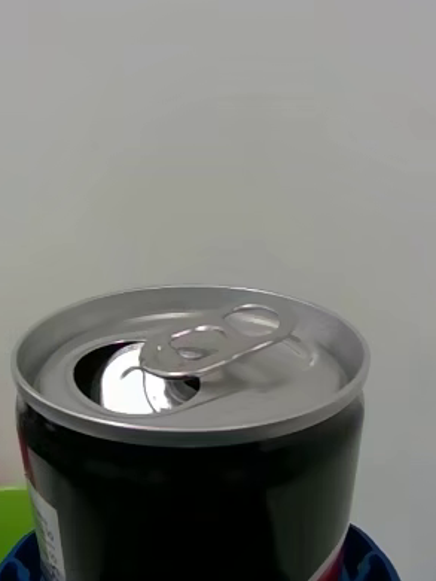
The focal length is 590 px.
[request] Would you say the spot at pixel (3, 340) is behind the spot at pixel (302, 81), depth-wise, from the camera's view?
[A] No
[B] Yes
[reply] B
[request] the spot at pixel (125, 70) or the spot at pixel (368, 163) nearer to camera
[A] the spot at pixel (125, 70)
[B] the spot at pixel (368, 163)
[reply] B
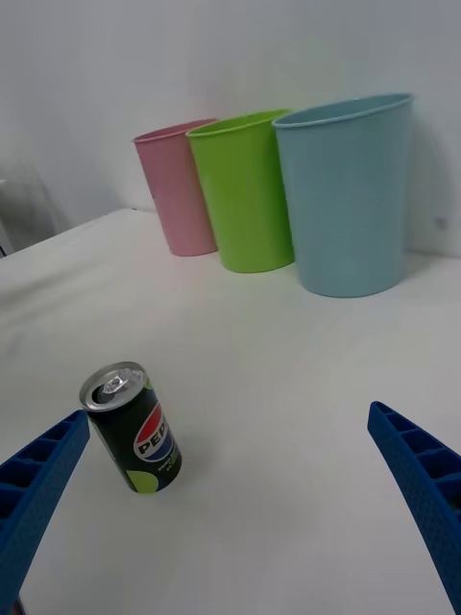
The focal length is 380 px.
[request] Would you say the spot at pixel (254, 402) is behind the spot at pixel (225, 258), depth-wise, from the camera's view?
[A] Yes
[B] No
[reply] B
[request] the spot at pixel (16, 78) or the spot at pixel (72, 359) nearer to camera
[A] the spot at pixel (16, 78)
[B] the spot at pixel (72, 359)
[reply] B
